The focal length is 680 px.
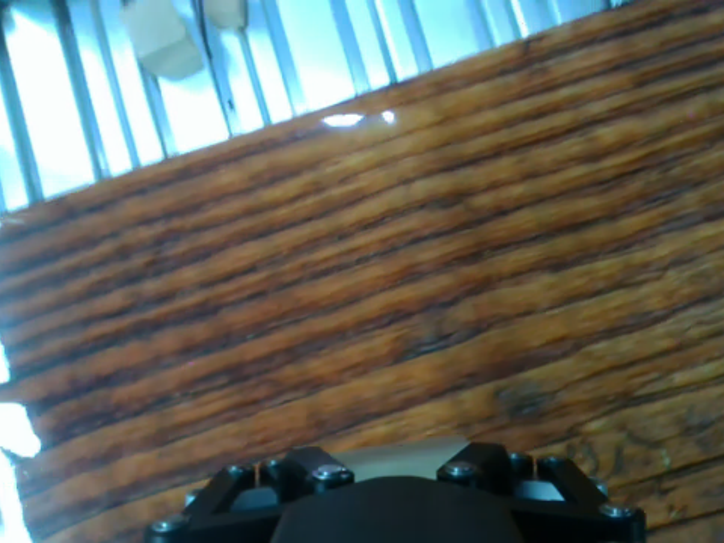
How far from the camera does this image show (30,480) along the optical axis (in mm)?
395

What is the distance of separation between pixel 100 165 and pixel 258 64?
10.9cm

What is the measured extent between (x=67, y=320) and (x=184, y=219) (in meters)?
0.087

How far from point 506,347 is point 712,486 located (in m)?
0.141

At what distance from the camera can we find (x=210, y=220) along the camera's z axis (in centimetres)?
40.3

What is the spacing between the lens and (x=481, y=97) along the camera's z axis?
0.402 m

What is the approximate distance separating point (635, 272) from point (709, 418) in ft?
0.306

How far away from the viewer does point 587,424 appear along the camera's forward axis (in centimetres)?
38.5

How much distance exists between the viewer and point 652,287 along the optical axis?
0.389m

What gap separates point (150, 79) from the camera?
1.353ft

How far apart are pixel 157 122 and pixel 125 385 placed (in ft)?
0.501

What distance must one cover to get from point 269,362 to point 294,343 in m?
0.018

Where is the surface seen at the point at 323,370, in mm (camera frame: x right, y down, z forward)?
(-22, 57, 393)

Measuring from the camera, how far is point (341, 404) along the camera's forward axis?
0.391 metres

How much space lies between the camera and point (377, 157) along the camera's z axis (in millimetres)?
401

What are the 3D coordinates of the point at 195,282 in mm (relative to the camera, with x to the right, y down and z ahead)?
(-96, 6, 400)

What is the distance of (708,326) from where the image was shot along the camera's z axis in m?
0.386

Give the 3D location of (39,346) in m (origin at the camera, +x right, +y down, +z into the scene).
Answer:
(-0.181, 0.042, 0.401)
